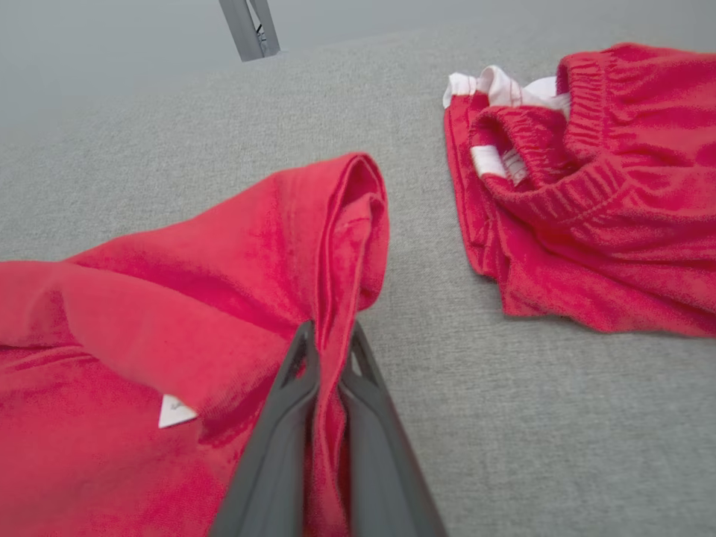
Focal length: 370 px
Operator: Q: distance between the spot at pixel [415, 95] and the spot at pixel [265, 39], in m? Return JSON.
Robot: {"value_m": 0.463}
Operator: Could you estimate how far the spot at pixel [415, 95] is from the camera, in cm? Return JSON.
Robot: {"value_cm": 26.0}
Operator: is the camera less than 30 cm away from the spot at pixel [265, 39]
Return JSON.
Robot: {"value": false}
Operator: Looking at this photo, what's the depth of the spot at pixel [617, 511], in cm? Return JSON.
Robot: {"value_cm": 12.2}
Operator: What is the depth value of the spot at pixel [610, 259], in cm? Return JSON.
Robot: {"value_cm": 14.9}
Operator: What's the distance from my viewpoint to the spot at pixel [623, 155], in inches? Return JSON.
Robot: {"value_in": 6.6}
